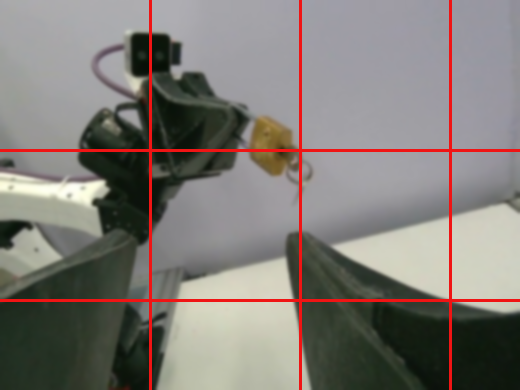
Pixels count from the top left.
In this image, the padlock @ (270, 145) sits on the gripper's right.
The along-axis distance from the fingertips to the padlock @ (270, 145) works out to 7.3 cm.
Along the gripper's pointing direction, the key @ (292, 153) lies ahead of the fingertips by 6.9 cm.
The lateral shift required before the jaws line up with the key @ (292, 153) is 4.8 cm right.
